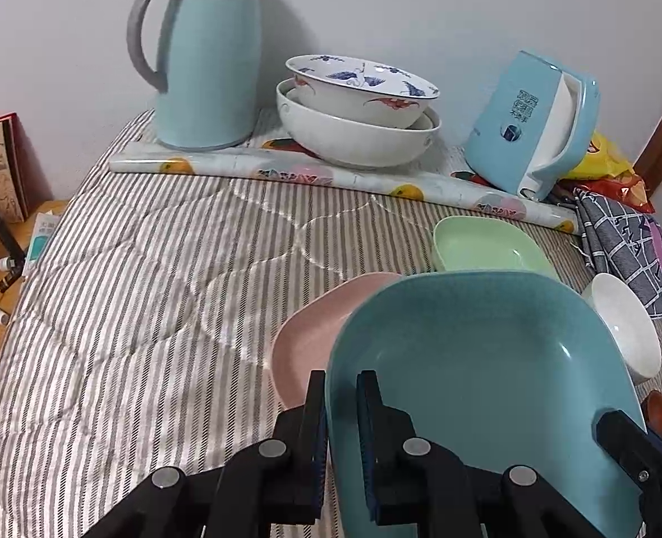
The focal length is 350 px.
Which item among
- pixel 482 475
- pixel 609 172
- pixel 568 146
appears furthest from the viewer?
pixel 609 172

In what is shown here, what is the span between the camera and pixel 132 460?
0.16 metres

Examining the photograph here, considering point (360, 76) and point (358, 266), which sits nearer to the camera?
point (358, 266)

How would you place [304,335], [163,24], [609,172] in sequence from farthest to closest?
1. [609,172]
2. [163,24]
3. [304,335]

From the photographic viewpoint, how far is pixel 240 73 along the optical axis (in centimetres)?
32.6

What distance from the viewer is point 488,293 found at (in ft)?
0.48

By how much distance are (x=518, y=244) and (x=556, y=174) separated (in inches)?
4.70

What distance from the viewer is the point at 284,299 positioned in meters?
0.26

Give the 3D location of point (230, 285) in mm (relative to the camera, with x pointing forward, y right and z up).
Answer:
(261, -78, -12)

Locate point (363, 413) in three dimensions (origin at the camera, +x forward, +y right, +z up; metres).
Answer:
(0.095, 0.009, -0.042)

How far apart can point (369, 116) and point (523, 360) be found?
26.7 centimetres

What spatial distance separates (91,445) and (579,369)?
0.29m

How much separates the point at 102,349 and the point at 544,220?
499 mm

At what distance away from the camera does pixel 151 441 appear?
0.17m

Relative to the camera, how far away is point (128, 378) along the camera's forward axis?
7.75 inches

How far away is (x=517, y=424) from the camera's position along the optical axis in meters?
0.13

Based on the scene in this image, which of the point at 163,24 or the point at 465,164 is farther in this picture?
the point at 465,164

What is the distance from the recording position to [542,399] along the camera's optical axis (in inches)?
5.25

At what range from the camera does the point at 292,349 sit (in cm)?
22.1

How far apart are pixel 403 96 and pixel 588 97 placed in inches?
8.83

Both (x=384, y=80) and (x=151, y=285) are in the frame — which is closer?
(x=151, y=285)

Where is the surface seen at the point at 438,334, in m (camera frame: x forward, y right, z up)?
(0.146, 0.047, -0.029)

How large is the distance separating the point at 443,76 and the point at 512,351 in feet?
1.49
